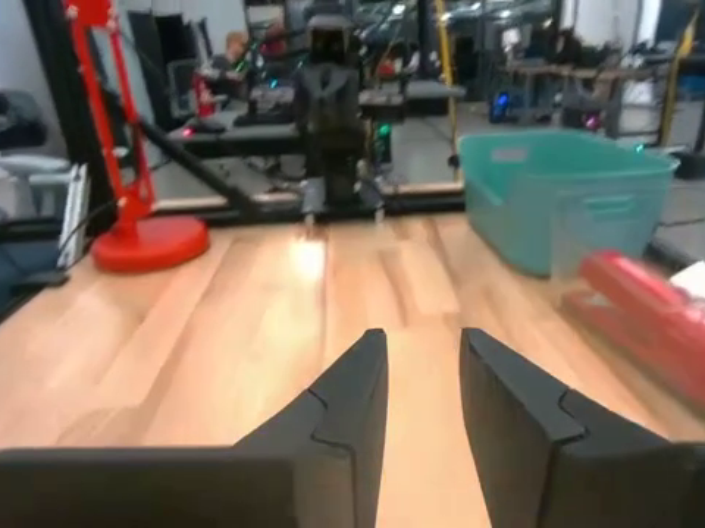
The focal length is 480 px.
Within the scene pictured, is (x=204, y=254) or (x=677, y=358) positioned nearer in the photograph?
(x=677, y=358)

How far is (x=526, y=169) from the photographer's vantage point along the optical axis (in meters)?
0.715

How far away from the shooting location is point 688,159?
3756 mm

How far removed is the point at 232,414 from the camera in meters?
0.352

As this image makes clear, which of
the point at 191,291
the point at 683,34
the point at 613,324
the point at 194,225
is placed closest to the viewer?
the point at 613,324

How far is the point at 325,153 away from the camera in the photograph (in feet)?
2.335

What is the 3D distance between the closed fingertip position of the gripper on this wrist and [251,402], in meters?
0.284

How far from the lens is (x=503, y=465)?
0.256 ft

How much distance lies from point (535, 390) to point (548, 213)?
44.2 centimetres

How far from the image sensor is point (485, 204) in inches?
22.90

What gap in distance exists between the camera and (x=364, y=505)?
0.217ft

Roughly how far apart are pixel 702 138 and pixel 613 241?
15.621 feet

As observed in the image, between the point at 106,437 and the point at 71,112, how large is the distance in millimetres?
495

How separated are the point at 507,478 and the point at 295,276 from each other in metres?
0.501

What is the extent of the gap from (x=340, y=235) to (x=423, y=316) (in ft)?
0.854

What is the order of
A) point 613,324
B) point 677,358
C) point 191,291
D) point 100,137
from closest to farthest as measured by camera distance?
point 677,358 < point 613,324 < point 191,291 < point 100,137

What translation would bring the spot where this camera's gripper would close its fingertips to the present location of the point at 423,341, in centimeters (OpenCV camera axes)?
(4.7, 5.0, 31.2)

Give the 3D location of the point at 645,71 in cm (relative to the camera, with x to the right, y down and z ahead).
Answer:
(263.5, -173.6, 408.3)

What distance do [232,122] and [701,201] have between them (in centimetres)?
338.6

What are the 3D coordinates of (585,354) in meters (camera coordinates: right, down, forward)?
(0.195, 0.076, 0.385)

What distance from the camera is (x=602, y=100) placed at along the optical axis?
454.2cm

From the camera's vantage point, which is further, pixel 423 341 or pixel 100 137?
pixel 100 137

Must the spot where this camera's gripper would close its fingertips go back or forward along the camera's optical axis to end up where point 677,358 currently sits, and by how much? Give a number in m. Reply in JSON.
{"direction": "forward", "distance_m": 0.212}

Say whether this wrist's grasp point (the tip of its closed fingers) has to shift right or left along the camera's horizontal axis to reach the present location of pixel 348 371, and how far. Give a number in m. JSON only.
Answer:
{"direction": "left", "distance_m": 0.018}

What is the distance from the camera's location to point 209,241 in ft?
2.216

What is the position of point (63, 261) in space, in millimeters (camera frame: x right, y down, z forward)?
(-377, -3, 643)

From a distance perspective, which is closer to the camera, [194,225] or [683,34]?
[194,225]
